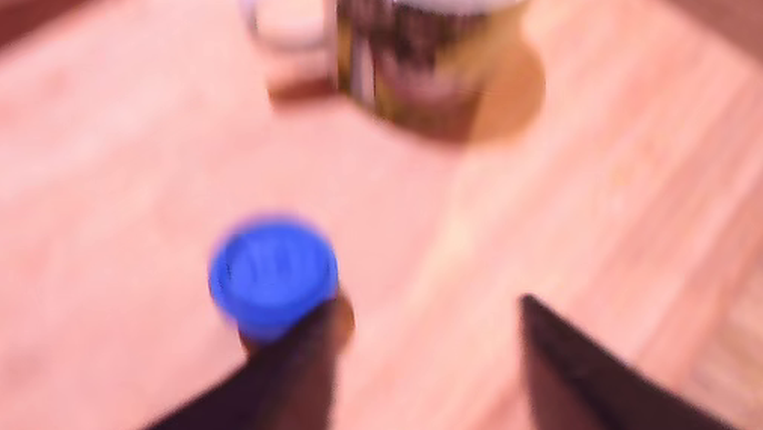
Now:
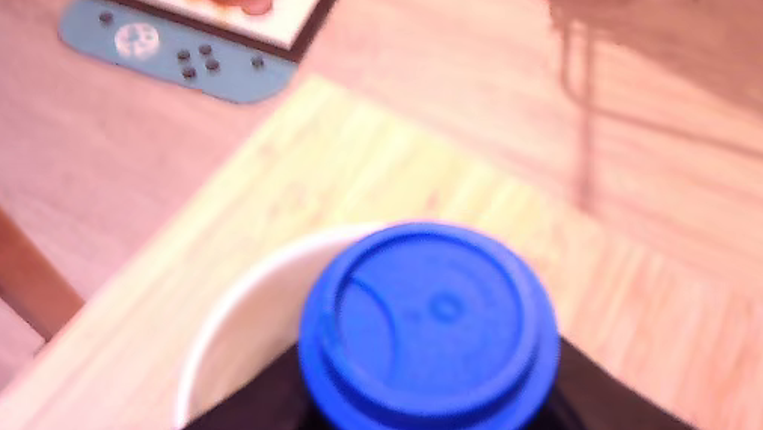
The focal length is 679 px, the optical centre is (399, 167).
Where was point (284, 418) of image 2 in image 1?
on the gripper
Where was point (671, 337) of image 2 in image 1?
[647, 34]
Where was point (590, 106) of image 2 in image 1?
hidden
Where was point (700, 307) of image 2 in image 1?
[673, 22]
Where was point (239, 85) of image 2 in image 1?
out of view
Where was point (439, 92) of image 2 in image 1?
hidden
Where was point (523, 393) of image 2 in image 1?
on the gripper
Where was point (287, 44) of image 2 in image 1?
out of view
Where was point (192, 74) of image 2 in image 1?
out of view
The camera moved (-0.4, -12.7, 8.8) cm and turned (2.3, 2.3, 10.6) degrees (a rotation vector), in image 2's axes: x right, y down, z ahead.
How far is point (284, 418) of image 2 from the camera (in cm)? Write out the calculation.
Match in image 1: it moves with the camera, so can't triangulate
Estimated depth: about 8.4 cm
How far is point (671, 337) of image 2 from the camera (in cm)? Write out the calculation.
Match in image 1: (647, 34)
Lens distortion: small
Without the rotation = (647, 34) rotated by (-2.3, -2.3, -10.6) degrees = (589, 24)
Shift in y = 24 - 337 = -313 px
Pixels from centre = 24 - 167 = -143 px
Depth = (focal length * move down - pixels from centre * move ahead) / shift = (679 * (-12.7) - (-143) * 8.8) / (-313) = (-8623.3 - (-1258.4)) / (-313) = -7364.9 / (-313) = 23.5 cm
